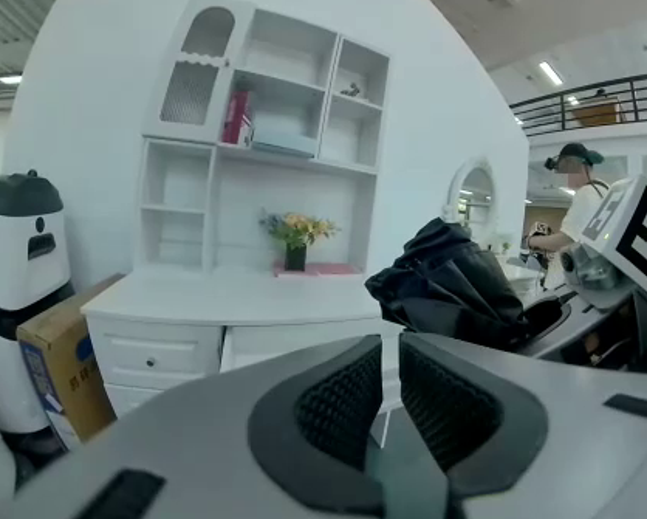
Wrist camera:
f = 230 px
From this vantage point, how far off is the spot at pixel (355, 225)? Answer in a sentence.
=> The spot at pixel (355, 225) sits about 1.233 m away.
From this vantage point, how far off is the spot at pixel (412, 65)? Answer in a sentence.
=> The spot at pixel (412, 65) sits about 1.122 m away.
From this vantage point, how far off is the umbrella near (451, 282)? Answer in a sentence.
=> The umbrella near (451, 282) sits about 0.141 m away.
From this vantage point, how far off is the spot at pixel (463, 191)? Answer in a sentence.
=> The spot at pixel (463, 191) sits about 1.459 m away.
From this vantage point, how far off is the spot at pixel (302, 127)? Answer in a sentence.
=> The spot at pixel (302, 127) sits about 1.094 m away.
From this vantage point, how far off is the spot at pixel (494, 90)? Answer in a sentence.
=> The spot at pixel (494, 90) sits about 1.346 m away.
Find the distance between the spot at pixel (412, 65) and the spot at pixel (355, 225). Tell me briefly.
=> Roughly 1.132 m.
